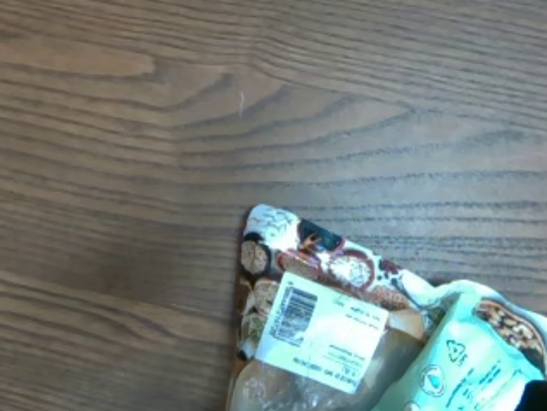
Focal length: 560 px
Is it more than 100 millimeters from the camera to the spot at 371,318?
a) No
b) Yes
b) Yes
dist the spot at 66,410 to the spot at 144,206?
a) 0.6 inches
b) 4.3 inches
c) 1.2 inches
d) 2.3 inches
b) 4.3 inches
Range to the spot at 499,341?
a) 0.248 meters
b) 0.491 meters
a) 0.248 meters
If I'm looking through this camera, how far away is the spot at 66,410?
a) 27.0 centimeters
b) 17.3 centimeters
a) 27.0 centimeters
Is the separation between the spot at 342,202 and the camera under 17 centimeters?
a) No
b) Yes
a) No
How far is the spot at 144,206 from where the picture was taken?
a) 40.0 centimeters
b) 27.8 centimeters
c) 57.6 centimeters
b) 27.8 centimeters
